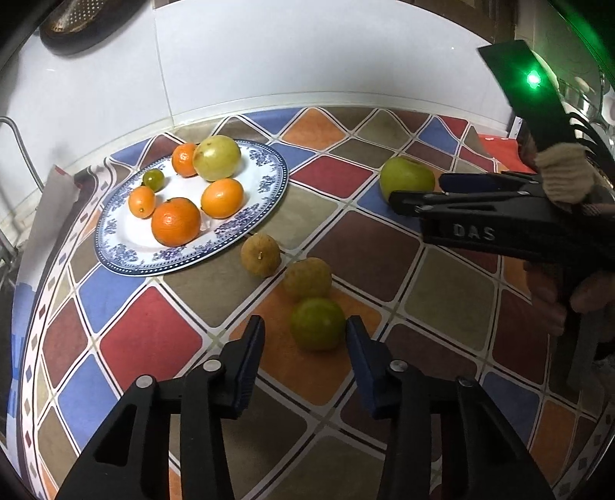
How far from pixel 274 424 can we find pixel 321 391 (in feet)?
0.100

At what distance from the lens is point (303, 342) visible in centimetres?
11.5

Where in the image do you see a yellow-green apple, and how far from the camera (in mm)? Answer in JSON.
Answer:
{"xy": [217, 158], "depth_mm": 198}

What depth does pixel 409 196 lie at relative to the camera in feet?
0.485

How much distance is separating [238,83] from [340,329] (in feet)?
1.080

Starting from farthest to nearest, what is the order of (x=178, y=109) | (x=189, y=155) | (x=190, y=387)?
(x=178, y=109) → (x=189, y=155) → (x=190, y=387)

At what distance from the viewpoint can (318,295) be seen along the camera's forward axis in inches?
5.00

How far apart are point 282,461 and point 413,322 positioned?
0.109m

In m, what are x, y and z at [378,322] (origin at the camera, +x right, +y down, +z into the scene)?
(0.044, 0.036, 0.133)

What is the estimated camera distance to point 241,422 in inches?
3.85

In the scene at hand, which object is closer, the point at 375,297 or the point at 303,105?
the point at 375,297

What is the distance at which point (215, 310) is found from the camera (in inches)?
5.46

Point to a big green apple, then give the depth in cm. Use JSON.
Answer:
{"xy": [404, 177], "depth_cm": 17.0}

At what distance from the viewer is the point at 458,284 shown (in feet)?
0.485

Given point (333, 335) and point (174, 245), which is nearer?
point (333, 335)

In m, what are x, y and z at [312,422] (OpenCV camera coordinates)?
(0.004, 0.081, 0.099)

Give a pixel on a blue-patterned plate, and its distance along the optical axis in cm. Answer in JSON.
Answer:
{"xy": [127, 265], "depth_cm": 14.7}

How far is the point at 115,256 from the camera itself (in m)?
0.154

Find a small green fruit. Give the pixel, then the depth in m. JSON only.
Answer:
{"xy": [317, 323], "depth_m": 0.112}

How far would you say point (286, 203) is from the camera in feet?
0.665

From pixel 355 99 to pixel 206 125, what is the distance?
8.84 inches
